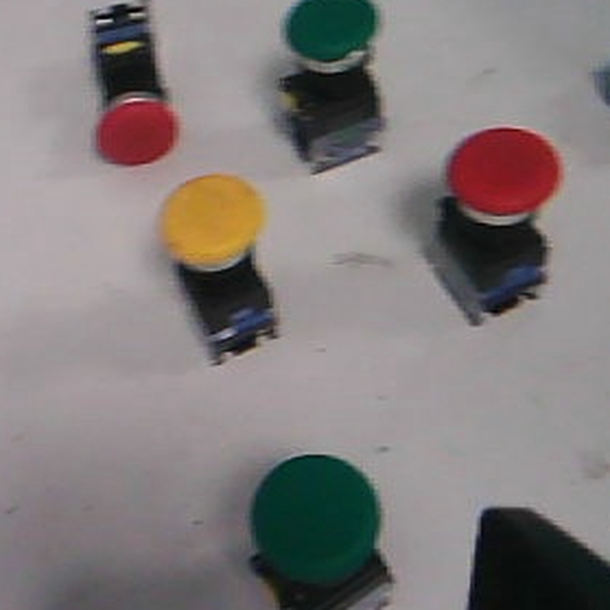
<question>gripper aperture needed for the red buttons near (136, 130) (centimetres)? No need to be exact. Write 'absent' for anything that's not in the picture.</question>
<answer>4</answer>
